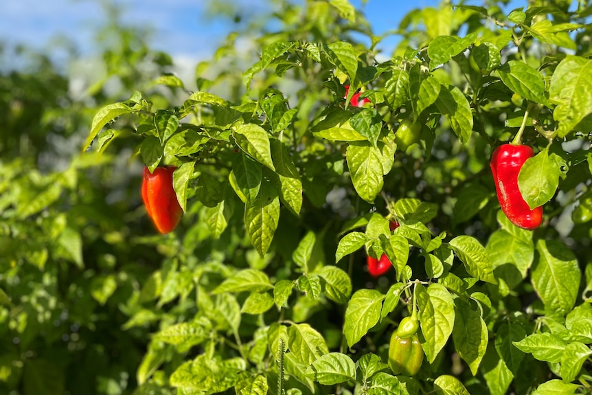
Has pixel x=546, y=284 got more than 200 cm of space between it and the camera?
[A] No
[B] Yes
[A]
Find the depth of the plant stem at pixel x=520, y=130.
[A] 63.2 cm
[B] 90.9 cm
[A]
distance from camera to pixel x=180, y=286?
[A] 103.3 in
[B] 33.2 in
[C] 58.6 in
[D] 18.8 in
[B]
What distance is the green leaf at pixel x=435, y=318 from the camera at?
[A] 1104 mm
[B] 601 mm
[B]
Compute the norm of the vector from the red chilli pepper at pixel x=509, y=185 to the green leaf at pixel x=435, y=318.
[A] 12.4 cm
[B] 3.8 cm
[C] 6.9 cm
[A]
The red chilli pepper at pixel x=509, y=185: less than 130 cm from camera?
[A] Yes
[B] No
[A]
